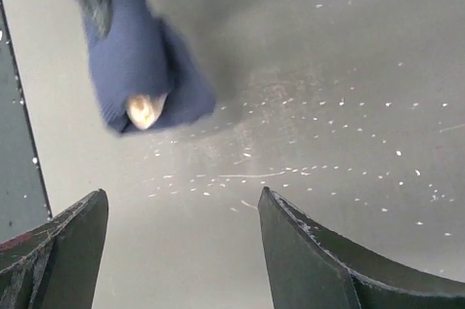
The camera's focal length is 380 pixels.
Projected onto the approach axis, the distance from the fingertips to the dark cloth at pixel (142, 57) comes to 8 cm.
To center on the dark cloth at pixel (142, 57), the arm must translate left.
